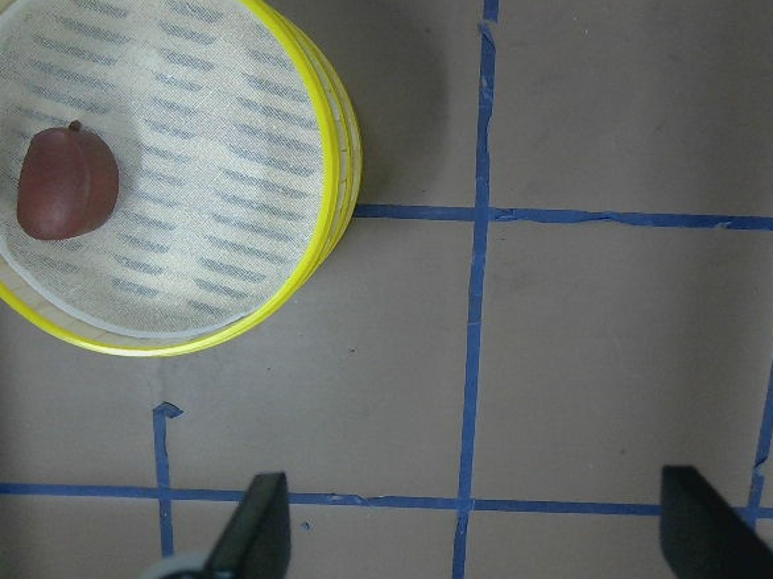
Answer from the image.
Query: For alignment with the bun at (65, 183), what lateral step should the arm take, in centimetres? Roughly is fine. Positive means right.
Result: -20
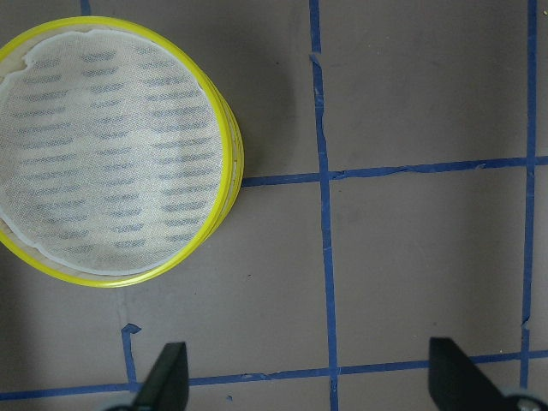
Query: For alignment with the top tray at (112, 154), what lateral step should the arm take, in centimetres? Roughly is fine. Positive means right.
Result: -16
